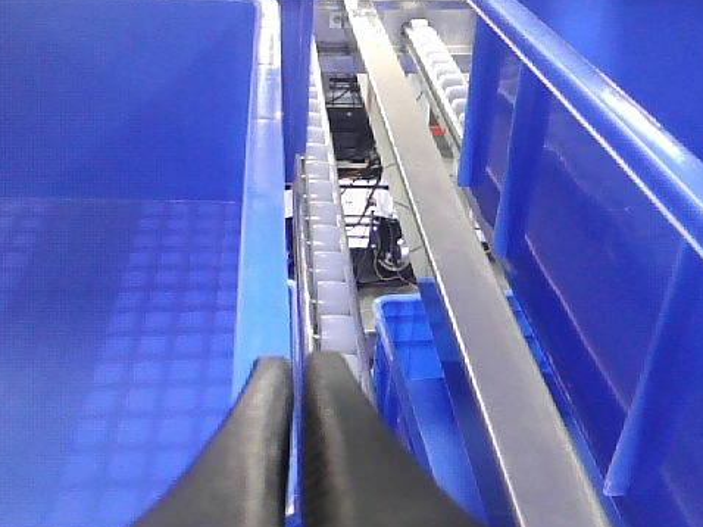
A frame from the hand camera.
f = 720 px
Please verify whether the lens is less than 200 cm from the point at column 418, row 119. Yes
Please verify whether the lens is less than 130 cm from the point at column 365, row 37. Yes
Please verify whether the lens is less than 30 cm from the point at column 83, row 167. No
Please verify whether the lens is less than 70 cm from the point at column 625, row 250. Yes
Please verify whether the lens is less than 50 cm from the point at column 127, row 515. Yes
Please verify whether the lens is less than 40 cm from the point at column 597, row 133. Yes
